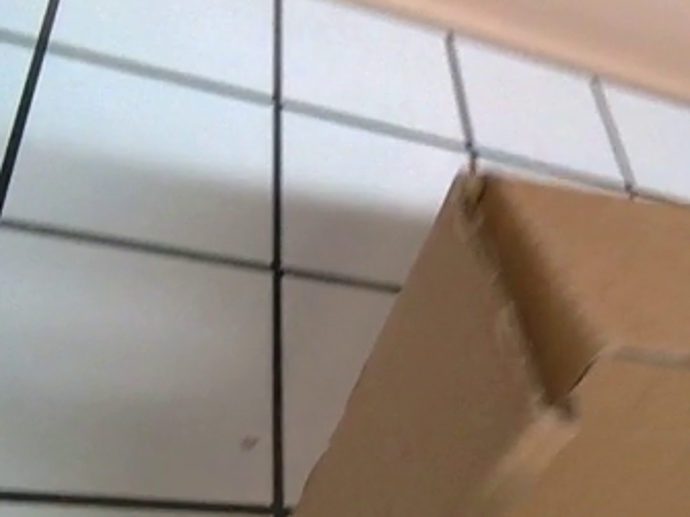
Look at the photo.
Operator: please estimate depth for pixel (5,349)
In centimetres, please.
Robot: Around 27 cm.
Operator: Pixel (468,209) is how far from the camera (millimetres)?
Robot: Around 134 mm.
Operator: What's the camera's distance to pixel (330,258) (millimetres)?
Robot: Around 336 mm.
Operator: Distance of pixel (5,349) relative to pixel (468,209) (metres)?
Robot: Around 0.19 m.
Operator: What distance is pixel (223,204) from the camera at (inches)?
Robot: Around 13 in.
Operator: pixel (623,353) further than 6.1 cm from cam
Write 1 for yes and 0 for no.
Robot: 1
